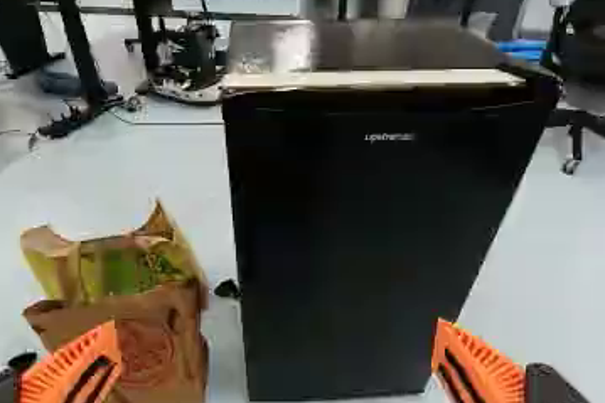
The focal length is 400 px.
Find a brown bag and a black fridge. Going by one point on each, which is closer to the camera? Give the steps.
Brown bag: at (150, 343), depth ~ 94.3 cm
Black fridge: at (368, 247), depth ~ 70.1 cm
Compare the depths: 70.1 < 94.3
Closer to the camera: black fridge
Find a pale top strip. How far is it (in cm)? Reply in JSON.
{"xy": [374, 81], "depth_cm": 56.3}
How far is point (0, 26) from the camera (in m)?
2.95
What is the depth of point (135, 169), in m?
1.94
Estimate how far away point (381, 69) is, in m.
0.60
